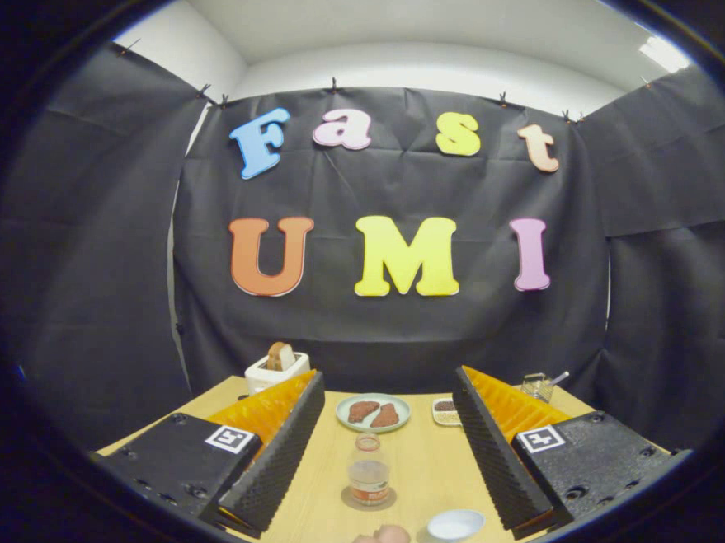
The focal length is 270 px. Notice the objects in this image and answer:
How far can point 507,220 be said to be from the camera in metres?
0.849

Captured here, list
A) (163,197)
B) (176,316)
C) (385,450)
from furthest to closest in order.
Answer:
(176,316) → (163,197) → (385,450)

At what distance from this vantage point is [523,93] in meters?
0.899

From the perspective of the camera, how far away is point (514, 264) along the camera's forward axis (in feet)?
2.708

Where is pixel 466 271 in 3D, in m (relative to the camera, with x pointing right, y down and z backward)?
(0.340, 0.000, -0.841)

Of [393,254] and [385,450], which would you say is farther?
[393,254]

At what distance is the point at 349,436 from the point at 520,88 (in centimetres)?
180.5

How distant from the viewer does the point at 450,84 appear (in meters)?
0.911

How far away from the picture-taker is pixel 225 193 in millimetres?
892

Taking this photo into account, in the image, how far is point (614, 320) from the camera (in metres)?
0.732

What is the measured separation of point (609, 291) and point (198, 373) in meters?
1.743

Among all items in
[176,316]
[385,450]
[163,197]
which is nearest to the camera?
[385,450]

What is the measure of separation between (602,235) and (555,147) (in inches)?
19.64

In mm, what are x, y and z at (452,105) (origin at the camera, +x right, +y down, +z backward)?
(359, -810, -892)

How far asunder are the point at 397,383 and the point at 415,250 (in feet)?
1.659

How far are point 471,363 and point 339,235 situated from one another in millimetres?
664

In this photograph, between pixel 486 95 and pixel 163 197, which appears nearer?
pixel 163 197

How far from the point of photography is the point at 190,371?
85.8 cm

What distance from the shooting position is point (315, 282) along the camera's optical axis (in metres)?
0.855

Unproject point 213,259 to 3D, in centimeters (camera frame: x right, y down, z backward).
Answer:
(-53.6, -5.1, -86.4)

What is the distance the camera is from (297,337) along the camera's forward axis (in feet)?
2.745

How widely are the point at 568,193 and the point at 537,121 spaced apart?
445 mm
